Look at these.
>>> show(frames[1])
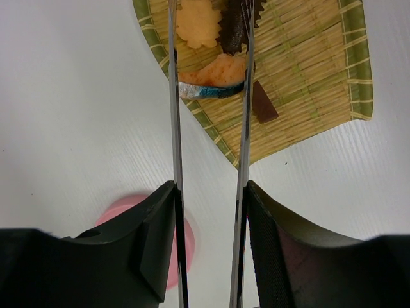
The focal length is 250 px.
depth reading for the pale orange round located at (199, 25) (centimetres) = 21.4
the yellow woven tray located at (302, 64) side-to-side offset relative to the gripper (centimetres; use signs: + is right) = 8.1
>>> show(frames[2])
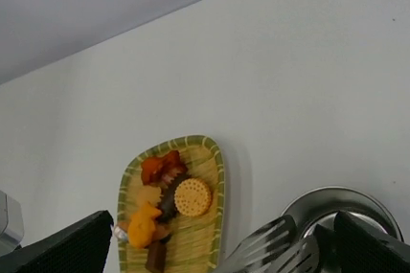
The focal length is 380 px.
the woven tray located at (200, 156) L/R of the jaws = left
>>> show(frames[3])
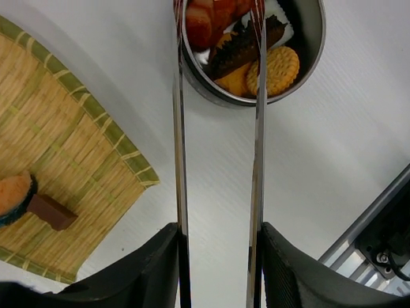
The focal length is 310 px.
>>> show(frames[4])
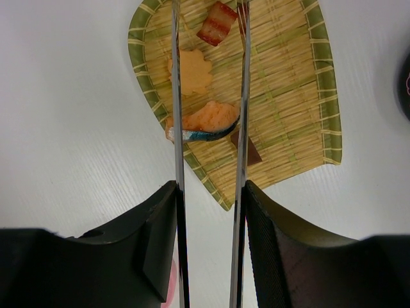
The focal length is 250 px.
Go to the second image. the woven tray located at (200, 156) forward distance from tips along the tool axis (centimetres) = 24.9
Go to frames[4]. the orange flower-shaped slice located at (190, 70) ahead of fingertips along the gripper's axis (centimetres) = 12.5
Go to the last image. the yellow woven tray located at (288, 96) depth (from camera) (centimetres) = 24.4
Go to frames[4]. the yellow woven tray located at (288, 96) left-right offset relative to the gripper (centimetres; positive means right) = 7.6
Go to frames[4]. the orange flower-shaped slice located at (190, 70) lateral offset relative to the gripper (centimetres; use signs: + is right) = -1.8
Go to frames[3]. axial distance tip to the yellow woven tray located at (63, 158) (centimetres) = 11.4
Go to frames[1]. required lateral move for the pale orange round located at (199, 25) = left
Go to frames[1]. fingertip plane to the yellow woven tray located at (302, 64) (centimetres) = 12.3
